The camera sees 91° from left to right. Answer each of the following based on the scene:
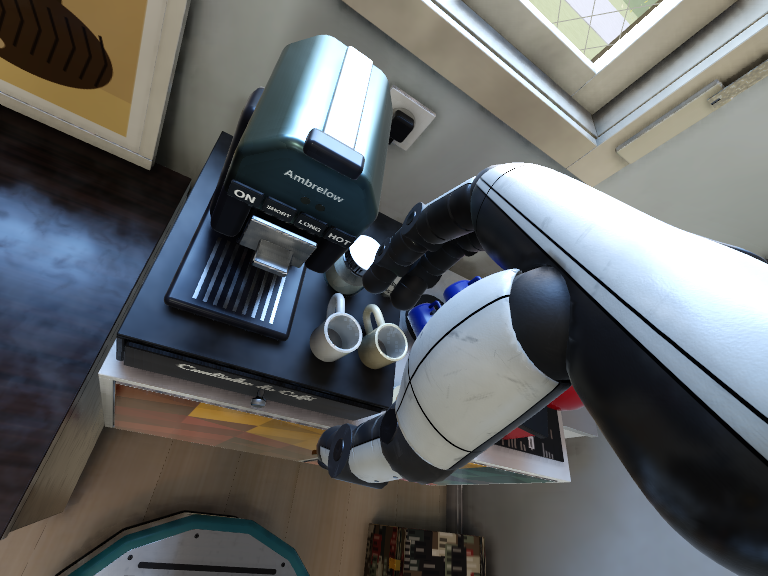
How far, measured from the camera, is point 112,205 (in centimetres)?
59.4

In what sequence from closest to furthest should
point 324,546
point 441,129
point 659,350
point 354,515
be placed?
1. point 659,350
2. point 441,129
3. point 324,546
4. point 354,515

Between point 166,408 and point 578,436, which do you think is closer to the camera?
point 166,408

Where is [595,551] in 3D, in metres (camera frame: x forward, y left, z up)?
(0.963, -0.537, -0.669)

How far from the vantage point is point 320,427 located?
0.576 meters

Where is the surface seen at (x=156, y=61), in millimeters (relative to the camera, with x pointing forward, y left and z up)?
(525, 315, 314)

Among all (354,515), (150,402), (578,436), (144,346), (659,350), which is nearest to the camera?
(659,350)

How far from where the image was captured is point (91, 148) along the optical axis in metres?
0.612

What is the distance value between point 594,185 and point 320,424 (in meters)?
0.616

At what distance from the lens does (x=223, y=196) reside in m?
0.290

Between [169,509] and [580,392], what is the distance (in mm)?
1218

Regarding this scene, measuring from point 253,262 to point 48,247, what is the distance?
1.389 ft

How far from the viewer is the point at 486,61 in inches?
20.34

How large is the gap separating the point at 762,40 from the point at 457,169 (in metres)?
0.411

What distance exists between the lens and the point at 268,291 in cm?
47.3

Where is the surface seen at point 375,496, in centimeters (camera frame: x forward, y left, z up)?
(129.5, 2.9, -71.2)

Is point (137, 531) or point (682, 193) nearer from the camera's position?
point (682, 193)

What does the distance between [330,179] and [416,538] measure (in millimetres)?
1155

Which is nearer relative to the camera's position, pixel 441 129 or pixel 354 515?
pixel 441 129

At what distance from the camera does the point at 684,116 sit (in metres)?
0.541

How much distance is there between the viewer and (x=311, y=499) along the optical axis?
1.183m

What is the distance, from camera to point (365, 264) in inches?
19.55

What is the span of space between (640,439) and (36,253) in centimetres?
68.9
